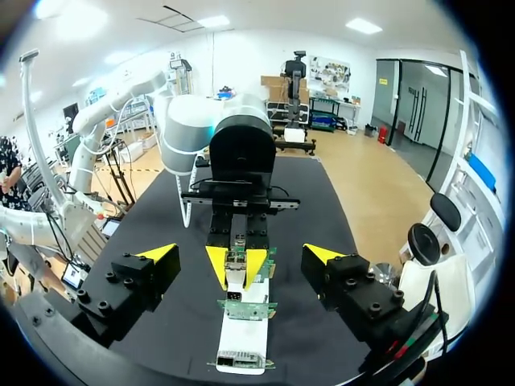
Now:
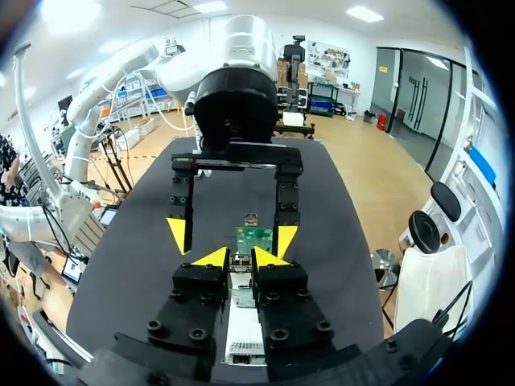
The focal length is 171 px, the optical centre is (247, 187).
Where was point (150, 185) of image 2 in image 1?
[153, 200]
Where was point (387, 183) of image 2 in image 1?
[388, 197]
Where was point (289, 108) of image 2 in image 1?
[290, 124]
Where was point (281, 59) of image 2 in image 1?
[282, 74]
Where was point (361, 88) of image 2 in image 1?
[362, 101]
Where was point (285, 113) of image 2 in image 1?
[286, 129]
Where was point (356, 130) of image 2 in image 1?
[357, 144]
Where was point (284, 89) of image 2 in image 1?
[286, 105]
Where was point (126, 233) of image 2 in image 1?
[128, 245]
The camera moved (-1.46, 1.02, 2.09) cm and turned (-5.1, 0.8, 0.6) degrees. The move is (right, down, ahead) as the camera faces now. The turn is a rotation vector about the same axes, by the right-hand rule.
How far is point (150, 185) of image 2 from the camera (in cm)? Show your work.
Match in image 1: (153, 200)
Lens distortion: too large to triangulate
Estimated depth: about 48.8 cm
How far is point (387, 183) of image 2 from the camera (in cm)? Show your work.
Match in image 1: (388, 197)
Lens distortion: too large to triangulate
Estimated depth: about 155.5 cm
